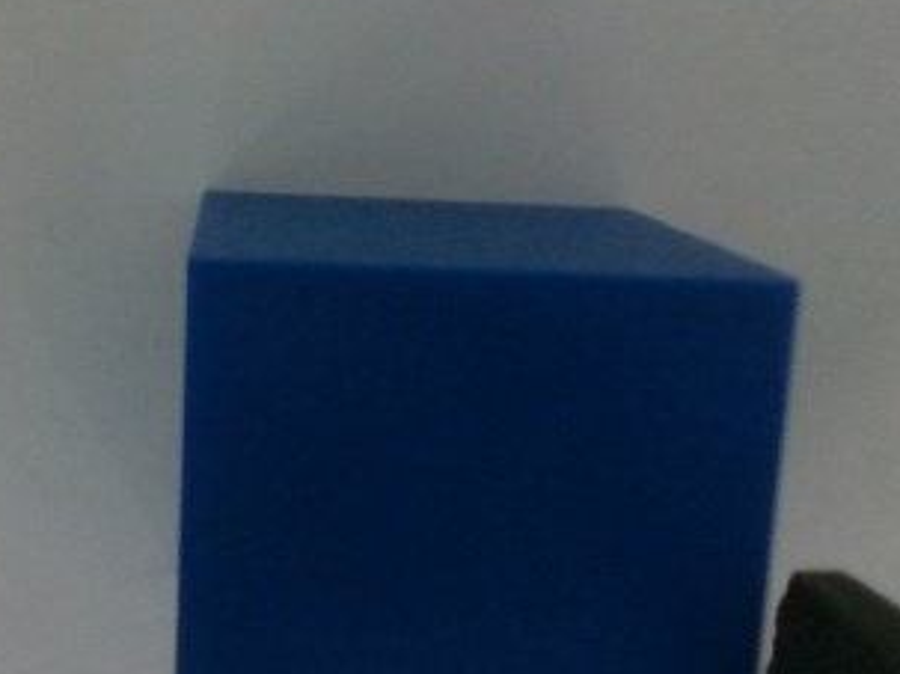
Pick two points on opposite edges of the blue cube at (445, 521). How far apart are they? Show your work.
Actual span ~ 5.2 cm
Edges: (179, 514), (773, 531)
Span in the image = sqrt((773 - 179)**2 + (531 - 514)**2) = 594 px
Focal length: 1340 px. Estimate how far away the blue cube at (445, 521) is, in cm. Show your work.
Distance = focal length * actual span / span in the image = 1340 * 5.2 / 594 = 11.7 cm
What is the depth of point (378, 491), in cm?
11.4
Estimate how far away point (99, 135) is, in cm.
15.9
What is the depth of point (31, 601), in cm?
16.8
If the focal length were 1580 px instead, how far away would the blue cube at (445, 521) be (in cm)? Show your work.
Distance = focal length * actual span / span in the image = 1580 * 5.2 / 594 = 13.8 cm
